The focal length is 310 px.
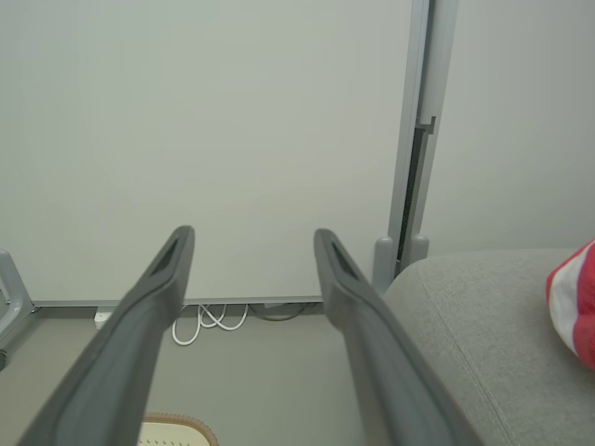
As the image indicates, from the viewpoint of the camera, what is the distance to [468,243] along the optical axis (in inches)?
29.24

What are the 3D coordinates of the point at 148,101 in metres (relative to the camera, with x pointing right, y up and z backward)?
(-0.290, 0.237, -0.553)

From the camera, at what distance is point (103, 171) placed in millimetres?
601

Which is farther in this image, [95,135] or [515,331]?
[95,135]

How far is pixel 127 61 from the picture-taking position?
520 mm

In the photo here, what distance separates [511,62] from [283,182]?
466 millimetres

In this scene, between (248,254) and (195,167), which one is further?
(248,254)

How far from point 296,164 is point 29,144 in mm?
570

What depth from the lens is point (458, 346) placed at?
1.030 feet

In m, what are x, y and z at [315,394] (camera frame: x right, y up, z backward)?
(0.036, -0.350, -0.621)

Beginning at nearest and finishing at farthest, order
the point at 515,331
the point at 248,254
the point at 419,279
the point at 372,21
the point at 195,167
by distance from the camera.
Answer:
1. the point at 515,331
2. the point at 419,279
3. the point at 372,21
4. the point at 195,167
5. the point at 248,254

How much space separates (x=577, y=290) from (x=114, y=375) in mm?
331

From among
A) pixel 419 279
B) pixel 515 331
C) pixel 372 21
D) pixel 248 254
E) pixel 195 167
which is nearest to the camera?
pixel 515 331

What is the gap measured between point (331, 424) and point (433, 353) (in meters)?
0.344

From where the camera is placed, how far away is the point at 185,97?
557 millimetres

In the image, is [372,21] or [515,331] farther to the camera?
[372,21]

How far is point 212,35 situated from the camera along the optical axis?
1.699 ft

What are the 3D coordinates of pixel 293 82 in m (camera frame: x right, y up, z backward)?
(-0.008, 0.262, -0.563)

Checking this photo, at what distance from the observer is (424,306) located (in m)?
0.383

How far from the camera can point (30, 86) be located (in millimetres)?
517

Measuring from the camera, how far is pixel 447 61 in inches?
22.42

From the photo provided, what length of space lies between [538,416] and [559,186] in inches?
24.63

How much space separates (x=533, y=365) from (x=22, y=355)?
39.14 inches
